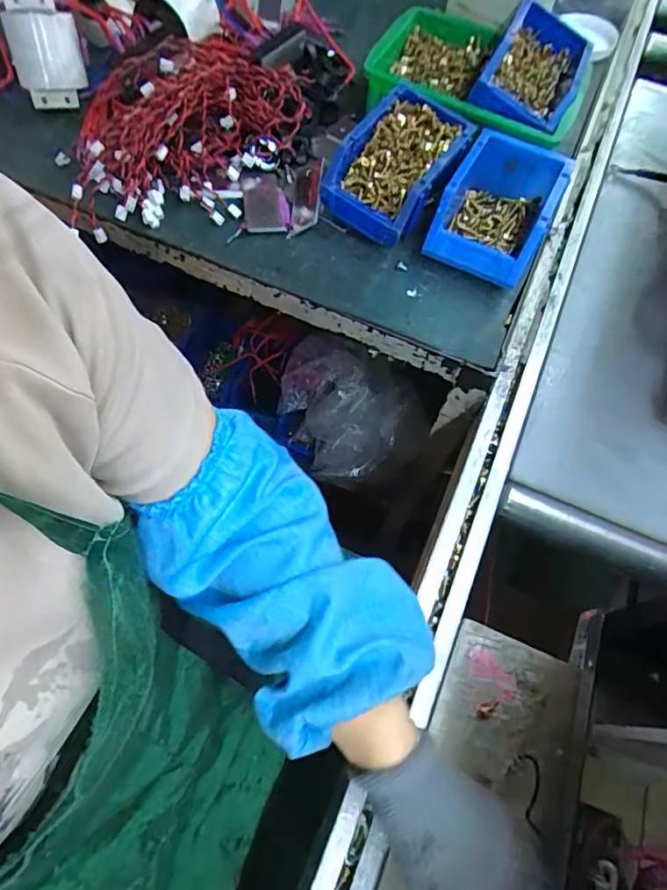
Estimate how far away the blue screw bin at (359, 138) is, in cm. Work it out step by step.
Edge pixels: (434, 102), (345, 227)
Real size: about 17.6 cm
Size in the image = sqrt((434 - 345)^2 + (227 - 102)^2) = 153 px
Focal length: about 520 px
Depth = focal length * real size / size in the image = 520 * 17.6 / 153 = 59.8 cm
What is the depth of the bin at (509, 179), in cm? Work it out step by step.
Edge pixels: (525, 142), (468, 274)
Real size: about 16.2 cm
Size in the image = sqrt((525 - 468)^2 + (274 - 142)^2) = 144 px
Depth = focal length * real size / size in the image = 520 * 16.2 / 144 = 58.5 cm
